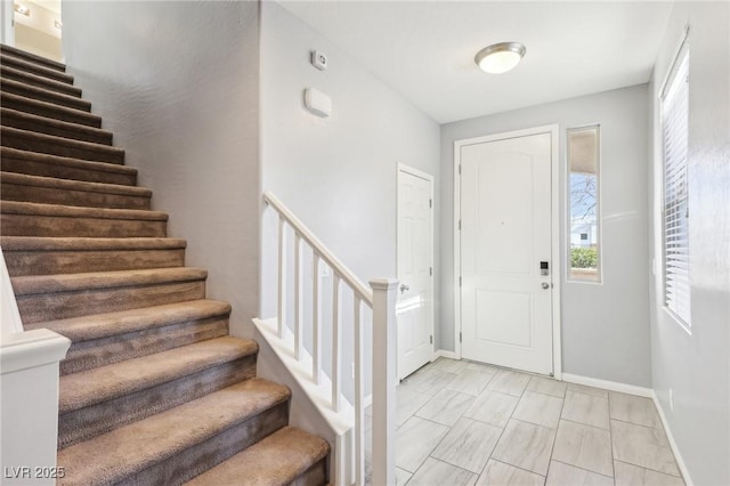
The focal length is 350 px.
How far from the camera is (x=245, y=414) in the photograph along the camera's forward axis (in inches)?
63.3

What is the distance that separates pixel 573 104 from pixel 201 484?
13.1ft

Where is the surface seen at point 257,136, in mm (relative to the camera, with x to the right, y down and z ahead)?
(-625, -618, 2039)

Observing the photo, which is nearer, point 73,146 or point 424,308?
point 73,146

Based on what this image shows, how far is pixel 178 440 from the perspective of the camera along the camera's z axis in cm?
136

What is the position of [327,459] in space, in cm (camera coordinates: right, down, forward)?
(-18, 104, 168)

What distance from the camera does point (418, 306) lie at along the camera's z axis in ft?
12.0

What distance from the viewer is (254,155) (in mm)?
2047

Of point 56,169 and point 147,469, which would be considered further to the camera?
point 56,169

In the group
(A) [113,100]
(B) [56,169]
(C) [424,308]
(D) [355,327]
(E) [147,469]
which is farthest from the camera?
(C) [424,308]

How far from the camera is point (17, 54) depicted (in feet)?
11.2

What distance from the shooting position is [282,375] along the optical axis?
6.16 ft

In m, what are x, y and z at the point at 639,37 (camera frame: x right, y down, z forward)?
(1.87, -1.41, 2.40)

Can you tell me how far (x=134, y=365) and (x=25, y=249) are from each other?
0.86 m

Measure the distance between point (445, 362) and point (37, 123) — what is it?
13.9ft

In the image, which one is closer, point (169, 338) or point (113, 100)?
point (169, 338)

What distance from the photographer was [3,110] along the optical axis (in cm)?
253

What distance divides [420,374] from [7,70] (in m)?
4.60

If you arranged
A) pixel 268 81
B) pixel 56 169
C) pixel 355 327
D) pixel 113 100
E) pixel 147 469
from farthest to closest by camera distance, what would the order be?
pixel 113 100 → pixel 56 169 → pixel 268 81 → pixel 355 327 → pixel 147 469

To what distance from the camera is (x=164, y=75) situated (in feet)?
8.38

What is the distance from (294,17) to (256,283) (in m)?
1.69

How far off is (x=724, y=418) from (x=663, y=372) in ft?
4.53

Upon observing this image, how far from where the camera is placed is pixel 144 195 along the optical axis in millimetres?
2672
